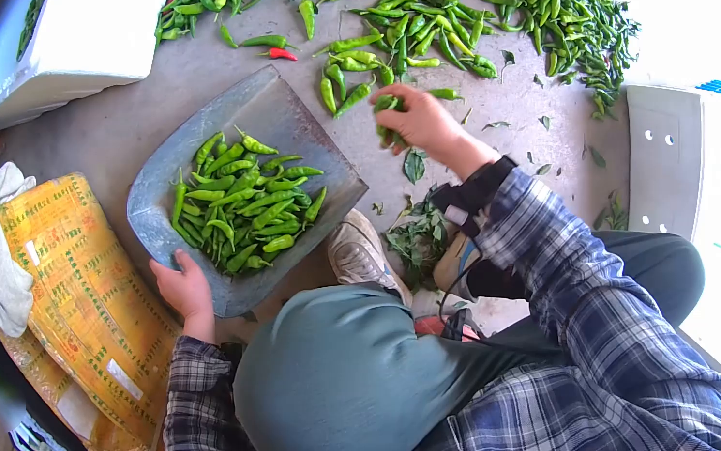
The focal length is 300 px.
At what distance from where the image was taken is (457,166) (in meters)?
0.318

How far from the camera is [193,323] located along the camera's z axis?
347 millimetres

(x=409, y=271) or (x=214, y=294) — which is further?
(x=409, y=271)

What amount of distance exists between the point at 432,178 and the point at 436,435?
1.441 feet

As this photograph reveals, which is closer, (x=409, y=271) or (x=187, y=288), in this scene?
(x=187, y=288)

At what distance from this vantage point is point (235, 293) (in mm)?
483

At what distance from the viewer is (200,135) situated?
40.5cm

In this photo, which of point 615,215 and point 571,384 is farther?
point 615,215

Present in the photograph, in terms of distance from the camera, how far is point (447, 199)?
322mm

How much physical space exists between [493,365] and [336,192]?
36.1 centimetres

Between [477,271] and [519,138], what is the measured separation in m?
0.283

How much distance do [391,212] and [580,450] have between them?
0.467 m

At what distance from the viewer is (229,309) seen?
1.439 feet

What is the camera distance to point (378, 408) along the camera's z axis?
12.0cm

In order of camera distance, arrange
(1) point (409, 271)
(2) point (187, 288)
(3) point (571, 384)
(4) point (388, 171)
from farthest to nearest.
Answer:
(1) point (409, 271)
(4) point (388, 171)
(2) point (187, 288)
(3) point (571, 384)

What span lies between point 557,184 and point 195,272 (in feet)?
2.378

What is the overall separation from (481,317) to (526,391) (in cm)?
53.5

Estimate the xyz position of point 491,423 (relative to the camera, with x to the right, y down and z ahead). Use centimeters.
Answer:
(8.1, 12.7, 14.6)

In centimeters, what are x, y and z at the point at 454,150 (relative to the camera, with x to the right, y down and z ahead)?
(9.9, -8.3, 30.3)

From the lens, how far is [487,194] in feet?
0.964

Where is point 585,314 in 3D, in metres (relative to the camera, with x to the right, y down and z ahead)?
(0.197, 0.076, 0.198)

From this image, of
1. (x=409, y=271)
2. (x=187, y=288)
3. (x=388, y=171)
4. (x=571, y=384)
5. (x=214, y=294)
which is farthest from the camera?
(x=409, y=271)

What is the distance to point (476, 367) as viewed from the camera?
25.3 cm
